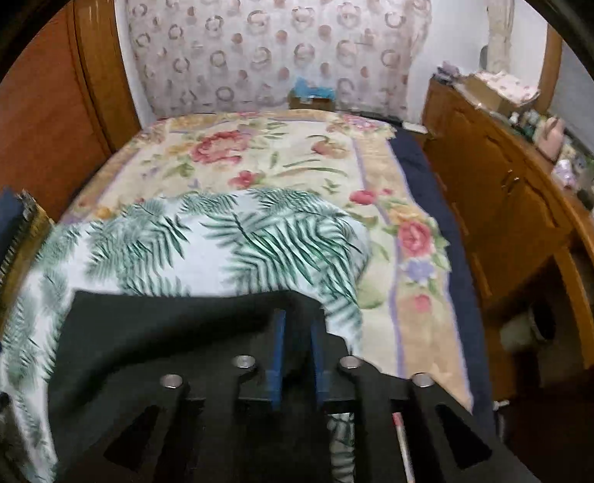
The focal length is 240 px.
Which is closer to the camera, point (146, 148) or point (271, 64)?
point (146, 148)

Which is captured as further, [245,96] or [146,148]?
[245,96]

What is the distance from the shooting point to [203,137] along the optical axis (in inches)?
37.04

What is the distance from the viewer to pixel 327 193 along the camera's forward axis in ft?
2.21

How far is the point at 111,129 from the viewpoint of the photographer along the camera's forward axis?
1350 millimetres

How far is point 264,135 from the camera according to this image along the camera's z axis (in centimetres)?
93.0

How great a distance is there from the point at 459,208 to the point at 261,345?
4.754 ft

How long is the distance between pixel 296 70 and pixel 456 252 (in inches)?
61.94

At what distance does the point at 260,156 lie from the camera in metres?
0.82

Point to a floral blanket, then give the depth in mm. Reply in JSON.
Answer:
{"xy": [260, 159], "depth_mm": 811}

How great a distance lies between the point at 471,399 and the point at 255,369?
1.561ft

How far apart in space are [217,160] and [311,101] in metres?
0.95

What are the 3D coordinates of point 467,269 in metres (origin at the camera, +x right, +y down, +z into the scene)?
(0.428, 0.062, 0.495)

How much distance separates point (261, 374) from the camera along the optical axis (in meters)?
0.07

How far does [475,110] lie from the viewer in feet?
2.89

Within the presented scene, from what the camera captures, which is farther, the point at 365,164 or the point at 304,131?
the point at 304,131

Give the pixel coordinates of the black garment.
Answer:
(164, 332)

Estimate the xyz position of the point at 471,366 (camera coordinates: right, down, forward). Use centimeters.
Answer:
(34.6, 23.7, 33.7)

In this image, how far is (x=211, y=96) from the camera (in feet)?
5.14
